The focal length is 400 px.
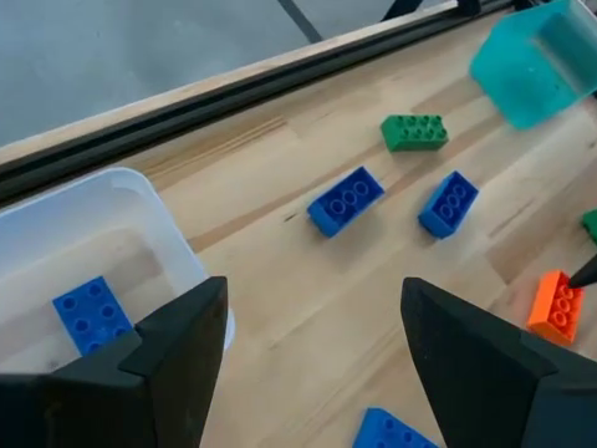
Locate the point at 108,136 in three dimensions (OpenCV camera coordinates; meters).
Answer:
(-0.146, -0.068, 0.305)

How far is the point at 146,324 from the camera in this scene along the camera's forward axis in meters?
0.075

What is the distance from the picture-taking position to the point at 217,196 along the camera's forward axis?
33.0 centimetres

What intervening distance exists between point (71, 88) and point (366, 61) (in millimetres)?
1163

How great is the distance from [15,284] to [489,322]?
0.934ft

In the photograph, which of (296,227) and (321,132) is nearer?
(296,227)

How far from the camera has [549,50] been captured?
23.04 inches

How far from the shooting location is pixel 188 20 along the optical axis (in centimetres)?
153.7

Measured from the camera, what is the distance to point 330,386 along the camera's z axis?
301 mm

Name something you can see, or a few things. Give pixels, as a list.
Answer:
- clear tray [23, 269]

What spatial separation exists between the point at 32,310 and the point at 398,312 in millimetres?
274

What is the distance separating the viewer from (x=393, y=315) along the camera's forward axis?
34.3 cm

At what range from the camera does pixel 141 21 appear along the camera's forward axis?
1.461 meters

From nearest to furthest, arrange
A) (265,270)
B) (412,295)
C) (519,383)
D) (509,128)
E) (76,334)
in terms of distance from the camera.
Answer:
1. (519,383)
2. (412,295)
3. (76,334)
4. (265,270)
5. (509,128)

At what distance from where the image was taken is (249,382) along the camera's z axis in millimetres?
283

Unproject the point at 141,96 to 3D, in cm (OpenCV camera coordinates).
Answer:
(-52.6, -42.6, 132.8)

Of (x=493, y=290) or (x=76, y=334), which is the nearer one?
(x=76, y=334)

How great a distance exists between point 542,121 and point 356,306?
38.9 cm
